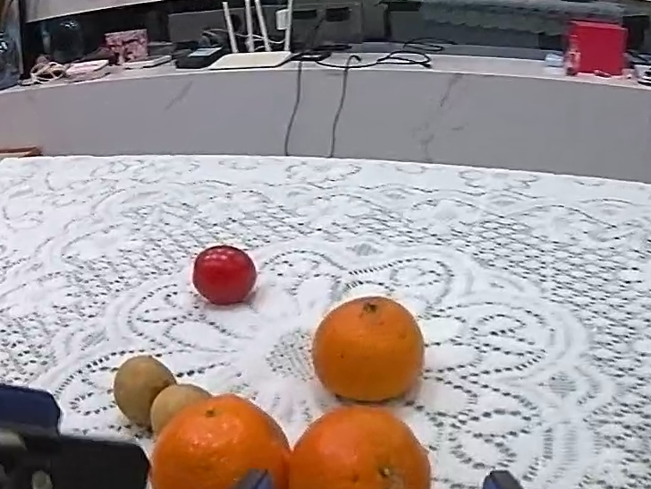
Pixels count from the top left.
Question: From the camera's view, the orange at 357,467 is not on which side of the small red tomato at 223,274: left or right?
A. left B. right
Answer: A.

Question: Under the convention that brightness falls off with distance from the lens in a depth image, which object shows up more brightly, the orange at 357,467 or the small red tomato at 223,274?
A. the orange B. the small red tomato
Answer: A.

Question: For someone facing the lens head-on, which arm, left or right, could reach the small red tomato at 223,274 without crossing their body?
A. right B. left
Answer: A.

